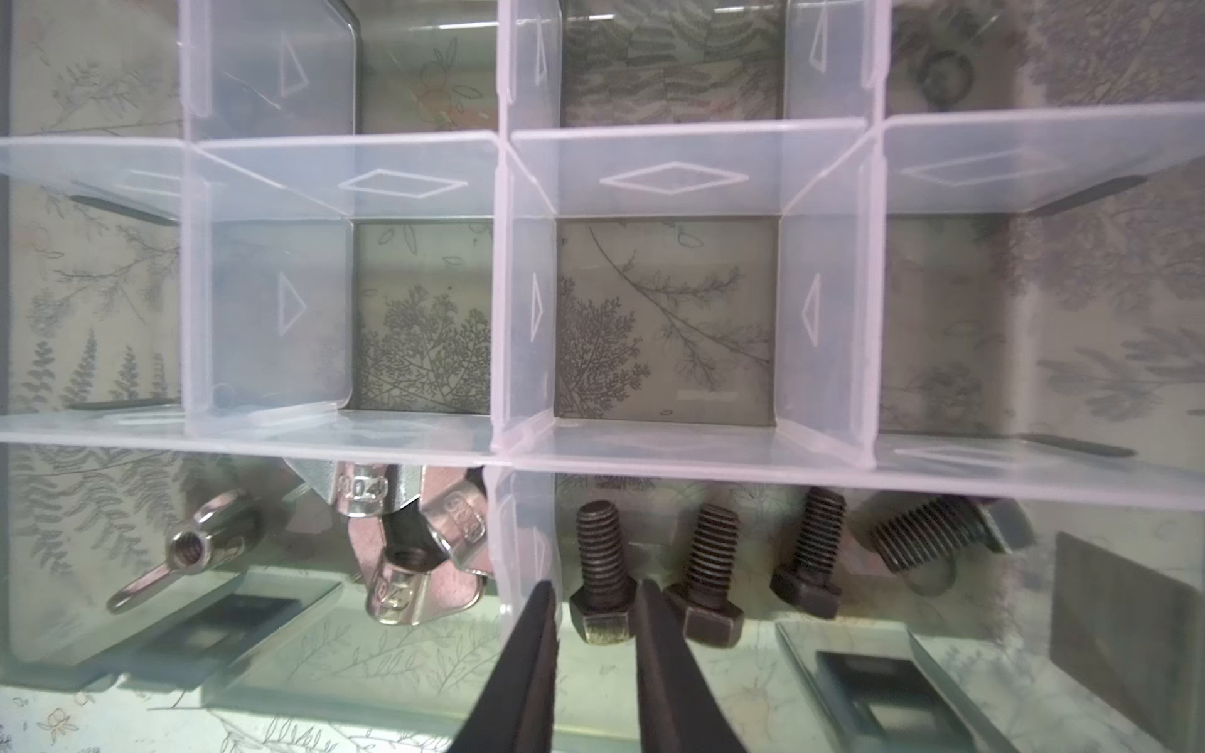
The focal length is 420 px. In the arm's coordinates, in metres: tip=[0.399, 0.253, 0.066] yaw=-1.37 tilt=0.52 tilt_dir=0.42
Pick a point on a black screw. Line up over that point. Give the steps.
Black screw: at (603, 560)
Where the gripper would land: (604, 550)
Gap right in the image ≈ -0.001 m
Gap up in the image ≈ -0.003 m
Image right, in the arm's axes = (cos(yaw), sin(yaw)) = (cos(-1.37), sin(-1.37)) = (0.199, -0.980)
Image up, in the arm's axes = (-sin(yaw), cos(yaw)) = (0.980, 0.199)
Move = gap right × image right + gap up × image up = -0.001 × (0.199, -0.980) + (-0.003) × (0.980, 0.199) = (-0.003, 0.000) m
Target = tip + move = (0.399, 0.253) + (-0.003, 0.000) = (0.396, 0.253) m
Length of the move = √((-0.003)² + 0.000²) = 0.003 m
Already lined up (within 0.02 m)? 0.003 < 0.02, so yes
